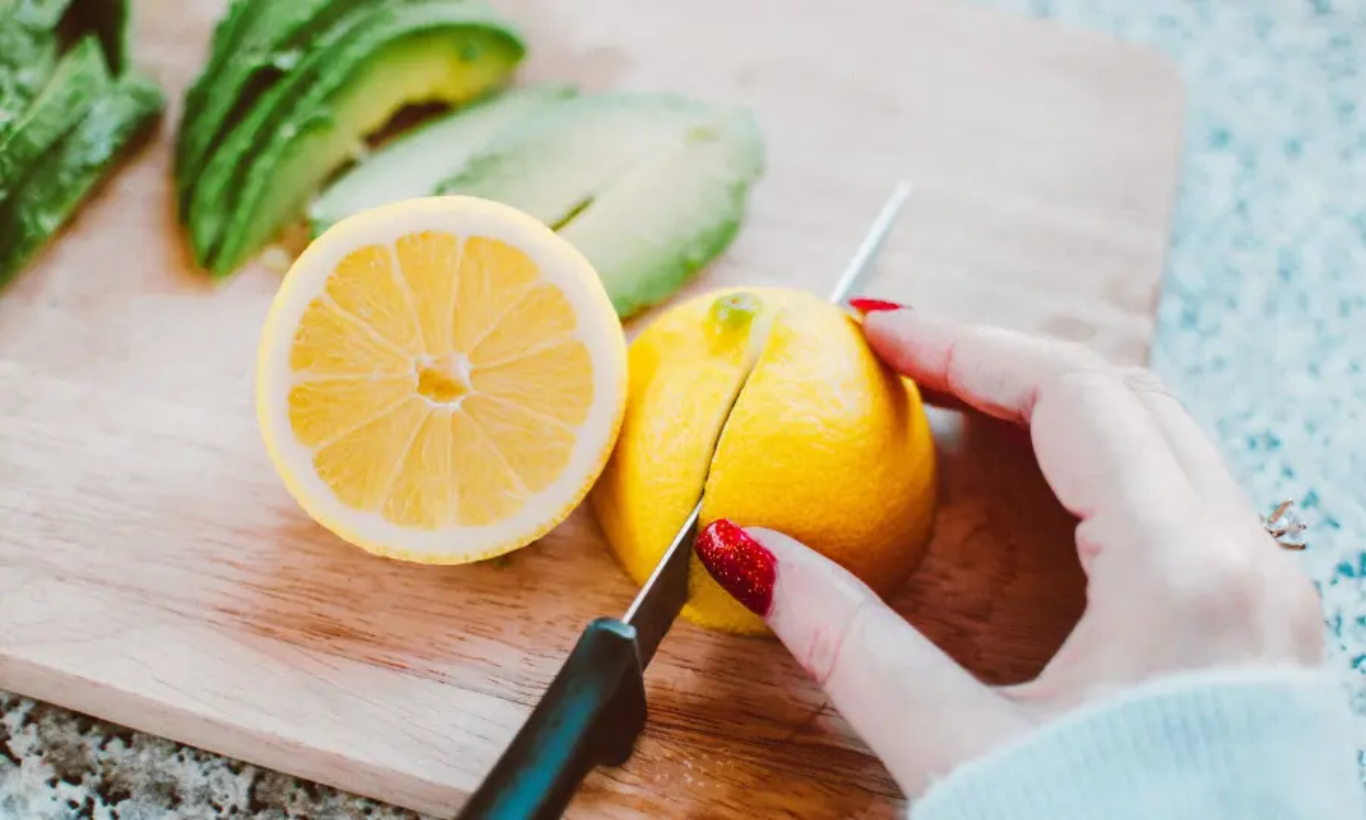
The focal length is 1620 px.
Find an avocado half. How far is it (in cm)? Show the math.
Location: (629, 186)
Opposite edges: (440, 182), (747, 195)
Size in the image = √((747 - 440)² + (195 - 182)²) = 307 px
Real size ≈ 6.4 cm
Distance from the camera = focal length · real size / size in the image = 1620 · 6.4 / 307 = 33.8 cm
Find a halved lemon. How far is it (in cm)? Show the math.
Location: (439, 378)
Opposite edges: (263, 436), (618, 321)
Size in the image = √((618 - 263)² + (436 - 321)²) = 373 px
Real size ≈ 6.3 cm
Distance from the camera = focal length · real size / size in the image = 1620 · 6.3 / 373 = 27.4 cm
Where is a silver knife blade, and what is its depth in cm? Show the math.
Location: (677, 555)
Opposite edges: (636, 650), (905, 186)
Size in the image = √((905 - 636)² + (650 - 186)²) = 536 px
Real size ≈ 9.1 cm
Distance from the camera = focal length · real size / size in the image = 1620 · 9.1 / 536 = 27.5 cm
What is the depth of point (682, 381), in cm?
27.6
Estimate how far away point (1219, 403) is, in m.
0.346
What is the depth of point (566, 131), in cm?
34.5
